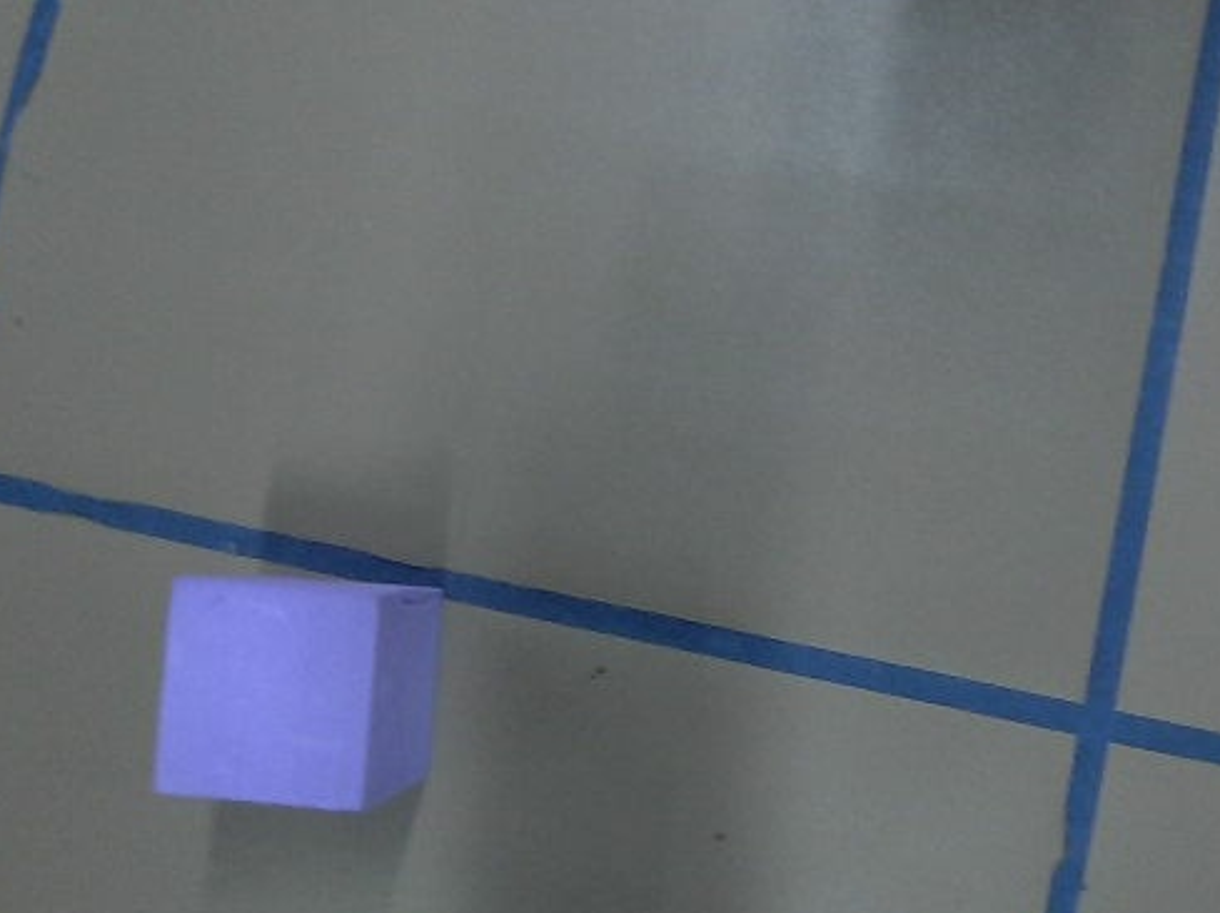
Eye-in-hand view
The purple block is at a depth of 31.5 cm.
The real width of the purple block is roughly 7.9 cm.
